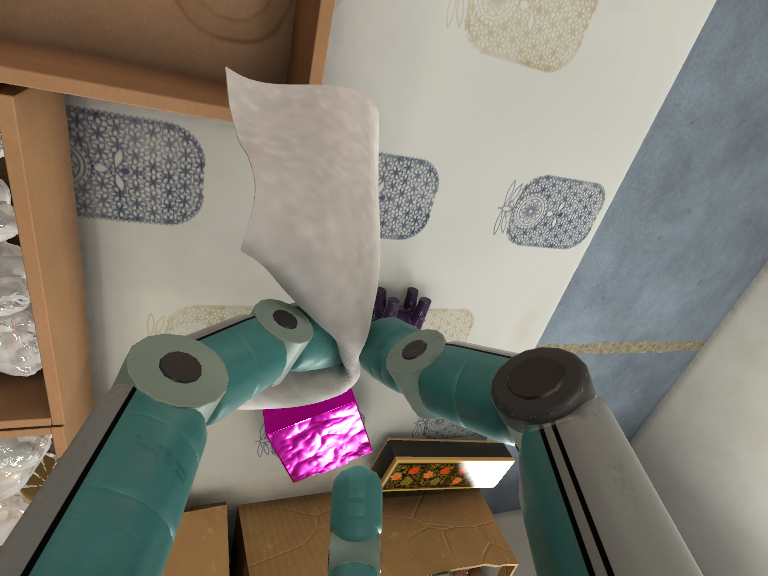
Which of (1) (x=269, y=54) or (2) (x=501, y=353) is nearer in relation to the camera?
(2) (x=501, y=353)

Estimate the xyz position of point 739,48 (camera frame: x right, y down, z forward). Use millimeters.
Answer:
(1047, -705, 1288)

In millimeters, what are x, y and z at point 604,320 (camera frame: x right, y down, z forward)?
(915, 135, 1815)

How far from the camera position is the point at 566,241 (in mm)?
456

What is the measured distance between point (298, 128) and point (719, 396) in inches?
104.27

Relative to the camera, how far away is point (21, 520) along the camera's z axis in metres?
0.051

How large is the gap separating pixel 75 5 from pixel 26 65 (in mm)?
67

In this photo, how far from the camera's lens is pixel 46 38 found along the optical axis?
23.8cm

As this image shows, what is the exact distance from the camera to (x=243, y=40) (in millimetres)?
266

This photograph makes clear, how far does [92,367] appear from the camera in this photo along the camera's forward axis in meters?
0.363

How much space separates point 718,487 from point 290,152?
9.072ft

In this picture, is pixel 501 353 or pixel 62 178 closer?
pixel 501 353

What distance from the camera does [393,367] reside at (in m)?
0.105

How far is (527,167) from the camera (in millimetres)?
390

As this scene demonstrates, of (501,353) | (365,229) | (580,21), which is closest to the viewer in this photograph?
(501,353)

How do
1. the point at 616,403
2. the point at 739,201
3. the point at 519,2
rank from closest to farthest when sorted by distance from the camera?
the point at 519,2, the point at 739,201, the point at 616,403

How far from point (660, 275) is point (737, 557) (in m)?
1.424

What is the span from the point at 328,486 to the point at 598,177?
47.6 centimetres

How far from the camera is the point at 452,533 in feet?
1.783

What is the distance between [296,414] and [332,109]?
0.315 m

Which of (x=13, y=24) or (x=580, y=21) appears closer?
(x=13, y=24)

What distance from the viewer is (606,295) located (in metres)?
1.728

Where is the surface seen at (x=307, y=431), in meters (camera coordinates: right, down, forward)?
(-0.070, 0.131, 0.399)
